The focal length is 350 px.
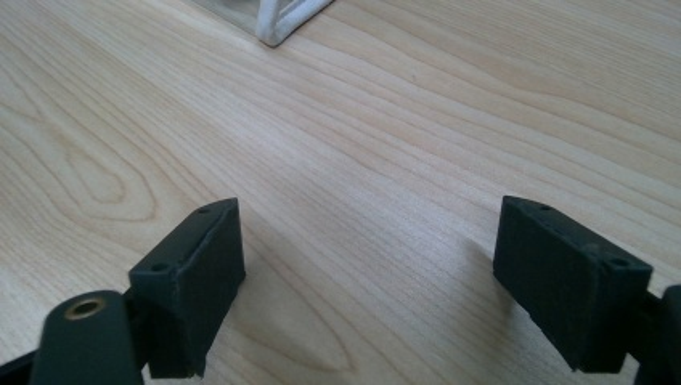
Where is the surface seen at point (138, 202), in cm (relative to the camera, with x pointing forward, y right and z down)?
(11.5, -6.6, 0.3)

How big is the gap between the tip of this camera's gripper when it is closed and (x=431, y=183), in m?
0.025

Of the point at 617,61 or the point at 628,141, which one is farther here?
the point at 617,61

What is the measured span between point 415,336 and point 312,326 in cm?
2.8

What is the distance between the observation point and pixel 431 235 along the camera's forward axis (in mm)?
110

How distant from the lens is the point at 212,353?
0.307ft

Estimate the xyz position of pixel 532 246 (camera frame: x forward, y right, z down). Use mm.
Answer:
(75, 42, 12)

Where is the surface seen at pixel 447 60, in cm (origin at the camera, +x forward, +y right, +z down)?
(14.9, 4.6, -5.7)

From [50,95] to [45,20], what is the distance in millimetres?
53

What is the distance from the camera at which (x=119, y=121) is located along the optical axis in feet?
0.433

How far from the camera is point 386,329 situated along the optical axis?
97 millimetres

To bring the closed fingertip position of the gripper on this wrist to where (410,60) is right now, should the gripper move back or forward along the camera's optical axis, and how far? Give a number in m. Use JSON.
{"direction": "forward", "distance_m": 0.036}

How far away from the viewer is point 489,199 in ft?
0.380

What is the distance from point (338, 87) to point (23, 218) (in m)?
0.117

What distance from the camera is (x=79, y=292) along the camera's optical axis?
10.1cm

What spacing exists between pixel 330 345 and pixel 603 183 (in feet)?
0.348

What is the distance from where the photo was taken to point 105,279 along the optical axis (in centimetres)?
10.3

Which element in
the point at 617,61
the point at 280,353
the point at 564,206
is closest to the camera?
the point at 280,353

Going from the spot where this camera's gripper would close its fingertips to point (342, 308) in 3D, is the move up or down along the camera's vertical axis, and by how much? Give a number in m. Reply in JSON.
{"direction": "down", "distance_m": 0.026}

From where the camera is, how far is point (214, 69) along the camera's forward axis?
145 millimetres

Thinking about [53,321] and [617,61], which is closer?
[53,321]

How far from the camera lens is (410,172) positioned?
12.1cm

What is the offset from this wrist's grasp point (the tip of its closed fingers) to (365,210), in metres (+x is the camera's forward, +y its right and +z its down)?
(0.002, -0.001, -0.001)

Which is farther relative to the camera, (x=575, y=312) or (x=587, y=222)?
(x=587, y=222)

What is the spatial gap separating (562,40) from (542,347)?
13.4cm

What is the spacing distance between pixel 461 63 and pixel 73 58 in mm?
166

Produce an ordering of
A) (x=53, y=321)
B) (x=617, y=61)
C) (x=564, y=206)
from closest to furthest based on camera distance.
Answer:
1. (x=53, y=321)
2. (x=564, y=206)
3. (x=617, y=61)
